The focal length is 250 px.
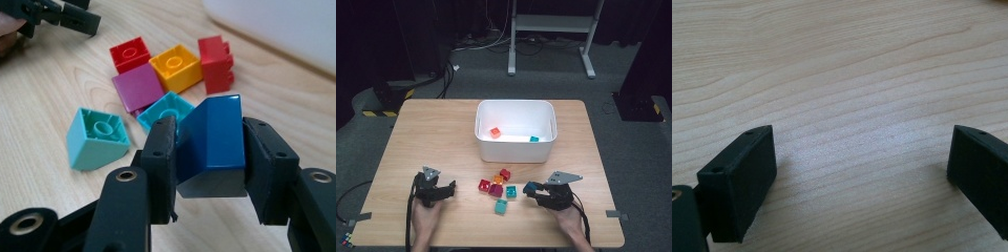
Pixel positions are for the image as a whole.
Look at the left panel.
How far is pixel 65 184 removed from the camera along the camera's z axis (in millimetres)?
177

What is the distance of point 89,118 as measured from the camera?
0.586 ft

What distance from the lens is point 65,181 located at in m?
0.179

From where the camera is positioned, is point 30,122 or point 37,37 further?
point 37,37

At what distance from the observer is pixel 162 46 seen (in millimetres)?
253

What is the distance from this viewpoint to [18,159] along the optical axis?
0.204m

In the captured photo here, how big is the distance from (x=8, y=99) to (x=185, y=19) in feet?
0.664

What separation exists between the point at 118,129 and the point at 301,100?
135mm

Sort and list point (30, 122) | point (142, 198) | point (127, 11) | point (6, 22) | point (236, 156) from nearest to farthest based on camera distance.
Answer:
1. point (142, 198)
2. point (236, 156)
3. point (30, 122)
4. point (6, 22)
5. point (127, 11)

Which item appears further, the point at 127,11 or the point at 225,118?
the point at 127,11

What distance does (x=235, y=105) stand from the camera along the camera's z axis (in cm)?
9.2

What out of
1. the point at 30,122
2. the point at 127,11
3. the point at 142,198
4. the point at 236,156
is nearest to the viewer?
the point at 142,198

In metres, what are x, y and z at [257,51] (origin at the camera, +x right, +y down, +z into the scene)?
(0.080, -0.066, 0.214)

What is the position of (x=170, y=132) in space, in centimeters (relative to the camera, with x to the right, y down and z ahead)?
(0.1, 0.2, 9.2)

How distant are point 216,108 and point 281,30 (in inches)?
5.06

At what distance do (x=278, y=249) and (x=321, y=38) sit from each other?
133 mm

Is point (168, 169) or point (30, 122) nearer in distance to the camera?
point (168, 169)

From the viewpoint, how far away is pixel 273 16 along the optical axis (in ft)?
0.587

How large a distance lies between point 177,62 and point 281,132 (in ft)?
0.319

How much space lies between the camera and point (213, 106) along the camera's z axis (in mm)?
92

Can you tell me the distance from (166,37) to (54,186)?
179 mm

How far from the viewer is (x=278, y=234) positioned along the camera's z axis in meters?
0.122

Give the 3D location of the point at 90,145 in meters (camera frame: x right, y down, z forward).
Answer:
(-0.048, 0.013, 0.159)
